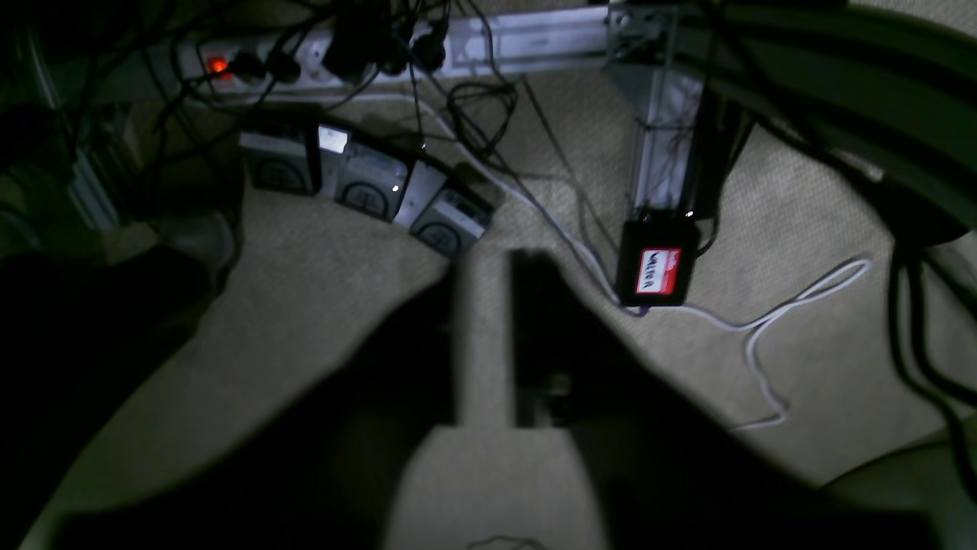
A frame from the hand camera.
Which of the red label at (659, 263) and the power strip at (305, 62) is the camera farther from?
The red label
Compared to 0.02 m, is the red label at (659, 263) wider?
Yep
